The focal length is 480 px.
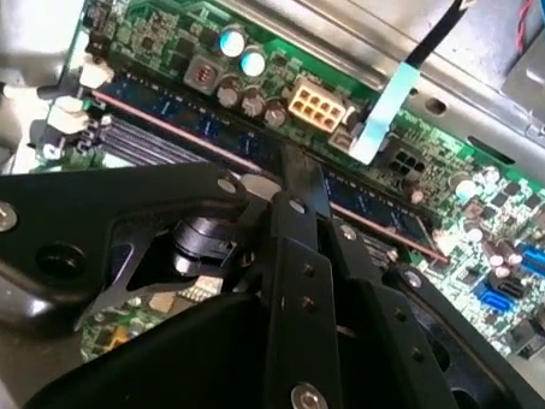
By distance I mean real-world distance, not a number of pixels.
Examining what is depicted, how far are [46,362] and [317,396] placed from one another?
3.7 cm

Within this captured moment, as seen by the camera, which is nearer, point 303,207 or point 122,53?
point 303,207

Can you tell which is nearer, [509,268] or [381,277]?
[381,277]

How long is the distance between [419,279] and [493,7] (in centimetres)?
11.5

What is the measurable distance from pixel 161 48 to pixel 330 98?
0.061 meters

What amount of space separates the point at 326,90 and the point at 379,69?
0.025m

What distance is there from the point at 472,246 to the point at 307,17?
12.1cm

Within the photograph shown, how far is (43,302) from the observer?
64mm

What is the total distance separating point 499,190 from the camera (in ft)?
0.641

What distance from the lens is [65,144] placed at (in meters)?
0.166

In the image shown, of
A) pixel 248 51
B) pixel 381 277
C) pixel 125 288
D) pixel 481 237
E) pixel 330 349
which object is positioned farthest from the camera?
pixel 481 237

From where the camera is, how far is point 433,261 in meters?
0.210

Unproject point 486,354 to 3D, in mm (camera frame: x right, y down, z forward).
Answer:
(45, 31, 99)

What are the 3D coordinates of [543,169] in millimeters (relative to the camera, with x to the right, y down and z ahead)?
(116, -15, 201)

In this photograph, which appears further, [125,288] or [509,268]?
[509,268]

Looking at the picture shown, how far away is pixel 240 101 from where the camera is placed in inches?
6.51

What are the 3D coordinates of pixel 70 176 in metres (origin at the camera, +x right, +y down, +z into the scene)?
(-0.037, -0.005, 0.088)

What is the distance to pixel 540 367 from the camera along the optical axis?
0.752 feet

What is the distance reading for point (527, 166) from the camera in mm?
201

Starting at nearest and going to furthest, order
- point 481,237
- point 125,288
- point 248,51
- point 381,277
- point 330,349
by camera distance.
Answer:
point 330,349 → point 125,288 → point 381,277 → point 248,51 → point 481,237

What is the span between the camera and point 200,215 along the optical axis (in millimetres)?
105

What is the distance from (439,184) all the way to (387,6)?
7.3 cm

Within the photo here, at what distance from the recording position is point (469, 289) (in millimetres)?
223
